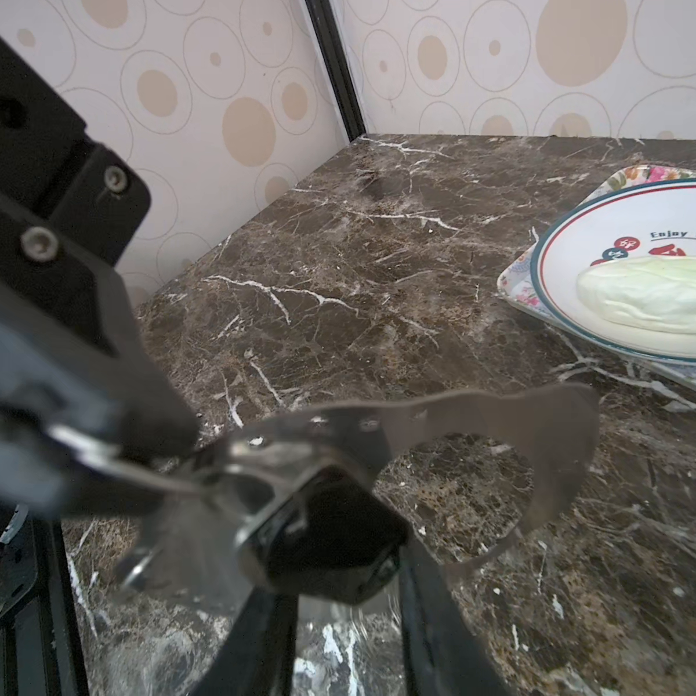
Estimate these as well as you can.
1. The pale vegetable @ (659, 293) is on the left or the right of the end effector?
Right.
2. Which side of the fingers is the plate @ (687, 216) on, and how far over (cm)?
Right 28.4 centimeters.
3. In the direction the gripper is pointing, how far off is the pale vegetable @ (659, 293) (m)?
Approximately 0.177 meters.
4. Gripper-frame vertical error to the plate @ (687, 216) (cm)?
Up 3.3 centimeters.
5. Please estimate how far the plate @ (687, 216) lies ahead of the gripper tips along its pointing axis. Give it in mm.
Approximately 279 millimeters.
